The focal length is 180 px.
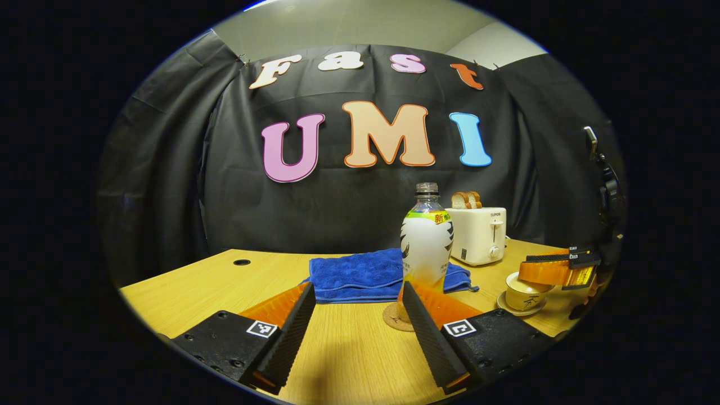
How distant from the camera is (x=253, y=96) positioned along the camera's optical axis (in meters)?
0.702

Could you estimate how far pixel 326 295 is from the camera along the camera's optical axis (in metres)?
0.279

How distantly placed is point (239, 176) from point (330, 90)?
0.628 meters

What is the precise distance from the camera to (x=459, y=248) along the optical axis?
0.484 meters

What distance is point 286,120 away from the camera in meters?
0.706

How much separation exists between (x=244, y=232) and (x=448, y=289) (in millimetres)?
764

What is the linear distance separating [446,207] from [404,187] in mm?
218

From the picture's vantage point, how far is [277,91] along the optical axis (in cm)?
70.5

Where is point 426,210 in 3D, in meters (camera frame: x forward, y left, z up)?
(0.188, -0.070, -0.006)

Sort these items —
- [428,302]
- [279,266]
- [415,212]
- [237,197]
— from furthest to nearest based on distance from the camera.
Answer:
[237,197]
[279,266]
[415,212]
[428,302]

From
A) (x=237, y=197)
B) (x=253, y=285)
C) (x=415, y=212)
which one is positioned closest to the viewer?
(x=415, y=212)

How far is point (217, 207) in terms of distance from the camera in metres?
0.575

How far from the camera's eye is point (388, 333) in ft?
0.592

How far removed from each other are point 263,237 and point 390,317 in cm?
65.8

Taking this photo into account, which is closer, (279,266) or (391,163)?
(279,266)

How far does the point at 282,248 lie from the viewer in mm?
701

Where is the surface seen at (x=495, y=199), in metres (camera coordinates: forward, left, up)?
(0.709, -0.659, 0.036)

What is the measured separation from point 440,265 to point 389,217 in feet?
1.776

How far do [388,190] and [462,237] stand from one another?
1.180 feet

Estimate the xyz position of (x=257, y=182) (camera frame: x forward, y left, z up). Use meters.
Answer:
(0.691, 0.459, 0.116)

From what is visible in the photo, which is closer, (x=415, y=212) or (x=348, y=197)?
(x=415, y=212)

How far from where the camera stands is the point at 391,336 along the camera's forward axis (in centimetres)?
17.3

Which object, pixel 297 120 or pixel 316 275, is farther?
pixel 297 120
